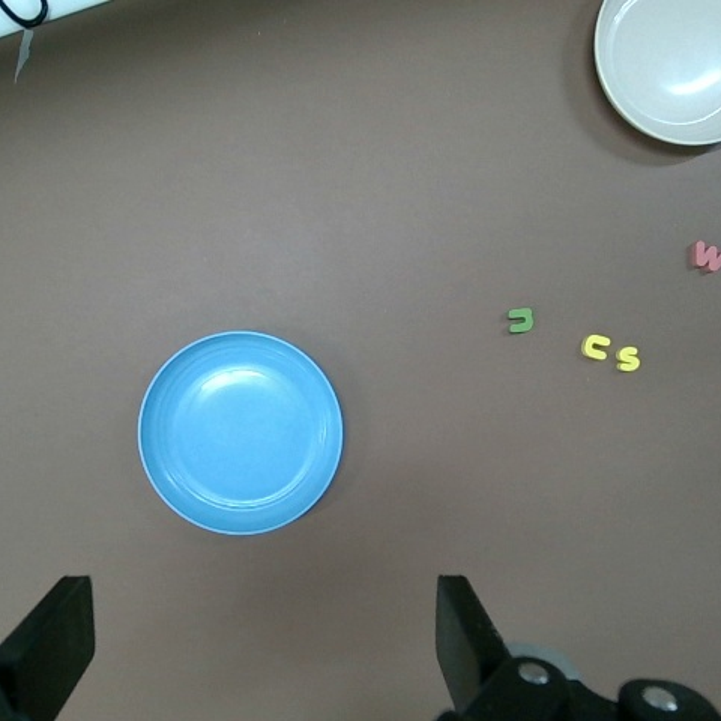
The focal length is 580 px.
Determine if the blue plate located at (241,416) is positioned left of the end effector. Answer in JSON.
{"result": true}
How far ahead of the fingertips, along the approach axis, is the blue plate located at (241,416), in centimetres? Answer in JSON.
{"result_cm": 41.6}
